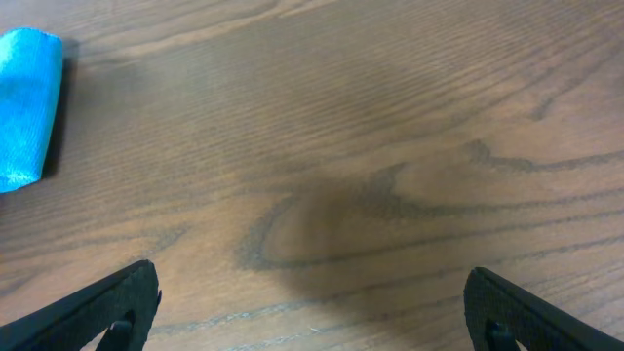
Which direction and how far sideways to align the fingertips with the blue cloth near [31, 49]? Give it in cm. -> 25.0 cm left
As viewed from the wrist camera, by how much is the blue cloth above or below the gripper's line? Give it in cm. -> 5.6 cm up
How far ahead along the tool axis is the blue cloth from the TCP? Give it in cm. -> 22.8 cm
